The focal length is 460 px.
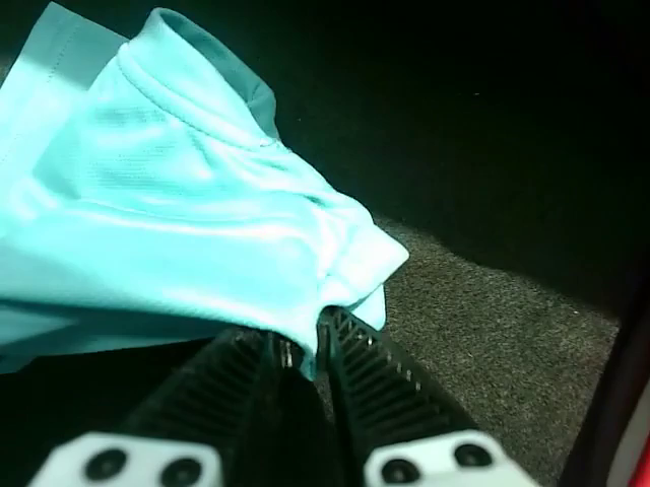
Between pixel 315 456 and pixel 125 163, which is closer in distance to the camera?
pixel 125 163

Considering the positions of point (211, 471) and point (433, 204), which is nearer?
point (211, 471)

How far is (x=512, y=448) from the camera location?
0.226 meters

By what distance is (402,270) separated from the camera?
0.727ft

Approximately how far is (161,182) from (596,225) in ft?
0.658

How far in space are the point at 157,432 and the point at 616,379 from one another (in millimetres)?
217

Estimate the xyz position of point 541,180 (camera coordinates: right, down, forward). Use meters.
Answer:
(0.100, -0.031, 0.225)

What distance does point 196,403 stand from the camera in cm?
9.1

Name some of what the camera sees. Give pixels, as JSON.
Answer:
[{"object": "cloth", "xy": [184, 224]}]

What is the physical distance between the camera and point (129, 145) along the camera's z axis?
155mm

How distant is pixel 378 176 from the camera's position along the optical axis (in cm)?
22.0

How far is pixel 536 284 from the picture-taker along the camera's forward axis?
226mm

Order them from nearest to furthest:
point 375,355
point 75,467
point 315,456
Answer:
point 75,467, point 375,355, point 315,456

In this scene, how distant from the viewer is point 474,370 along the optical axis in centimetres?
22.5

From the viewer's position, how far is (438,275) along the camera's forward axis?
0.223m

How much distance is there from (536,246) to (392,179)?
0.257 feet

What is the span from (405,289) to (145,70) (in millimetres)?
143

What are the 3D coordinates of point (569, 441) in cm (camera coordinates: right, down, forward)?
(11.6, 9.9, 22.9)
